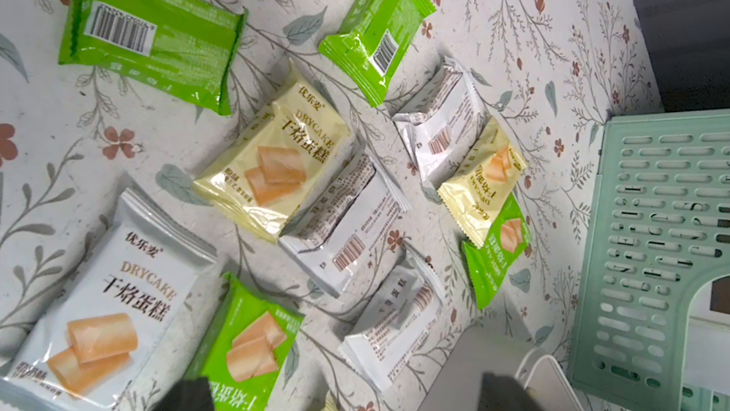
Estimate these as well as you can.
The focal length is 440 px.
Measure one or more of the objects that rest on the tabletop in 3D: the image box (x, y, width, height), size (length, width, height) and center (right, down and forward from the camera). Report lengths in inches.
yellow snack packet: [193, 65, 158, 177], [2.9, 1.8, 0.9], [-1.9, -1.0, 9.1] in
white snack packet: [340, 245, 106, 146], [2.9, 1.6, 1.0], [0.7, 2.5, 11.6] in
white snack packet: [393, 56, 94, 135], [3.2, 2.8, 1.0], [2.3, -2.2, 12.3] in

